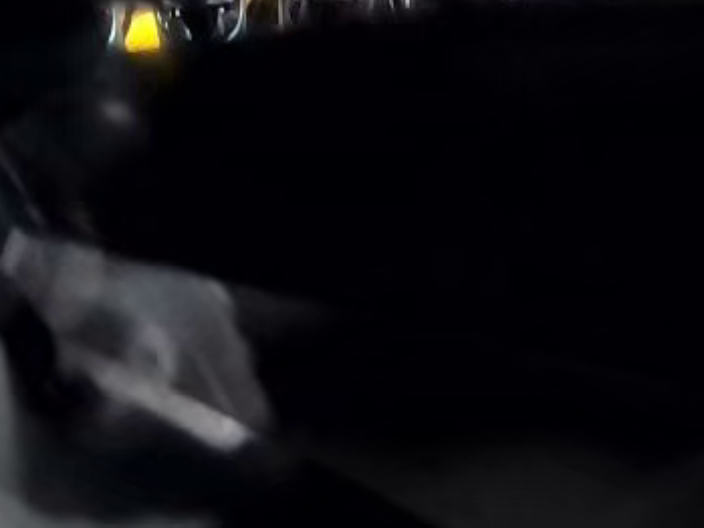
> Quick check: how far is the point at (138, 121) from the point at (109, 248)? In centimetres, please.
1.7 cm
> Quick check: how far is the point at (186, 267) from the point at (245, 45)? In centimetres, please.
2.8 cm
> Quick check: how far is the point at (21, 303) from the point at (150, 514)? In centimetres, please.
3.5 cm
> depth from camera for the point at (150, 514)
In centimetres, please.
5.9 cm
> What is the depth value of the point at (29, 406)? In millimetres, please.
71 mm
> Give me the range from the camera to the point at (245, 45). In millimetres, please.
72 mm
